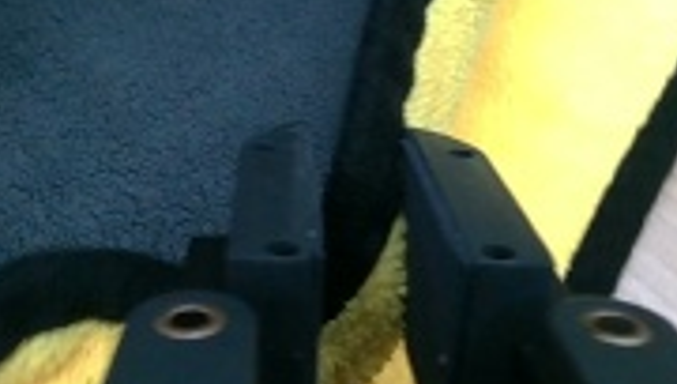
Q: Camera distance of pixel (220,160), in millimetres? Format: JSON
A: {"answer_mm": 161}
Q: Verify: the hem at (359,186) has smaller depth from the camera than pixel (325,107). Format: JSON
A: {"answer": true}
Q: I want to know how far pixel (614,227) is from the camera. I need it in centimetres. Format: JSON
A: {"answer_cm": 16.7}
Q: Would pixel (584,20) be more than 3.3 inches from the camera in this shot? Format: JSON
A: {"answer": true}
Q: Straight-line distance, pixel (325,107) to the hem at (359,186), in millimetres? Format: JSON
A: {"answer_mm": 55}
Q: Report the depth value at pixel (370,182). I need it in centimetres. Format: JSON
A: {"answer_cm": 11.9}
